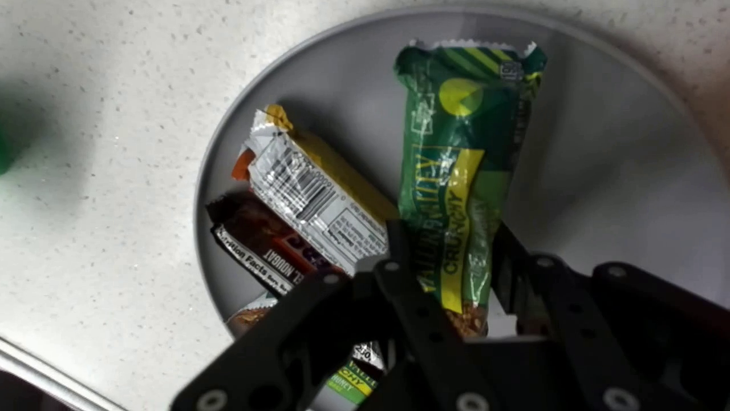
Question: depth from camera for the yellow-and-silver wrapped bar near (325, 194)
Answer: 0.188 metres

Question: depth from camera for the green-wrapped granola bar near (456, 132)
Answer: 0.136 metres

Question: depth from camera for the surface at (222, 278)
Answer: 0.256 metres

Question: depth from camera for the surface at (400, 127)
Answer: 0.195 metres

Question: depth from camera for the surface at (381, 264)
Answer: 0.127 metres

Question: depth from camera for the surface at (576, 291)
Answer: 0.106 metres

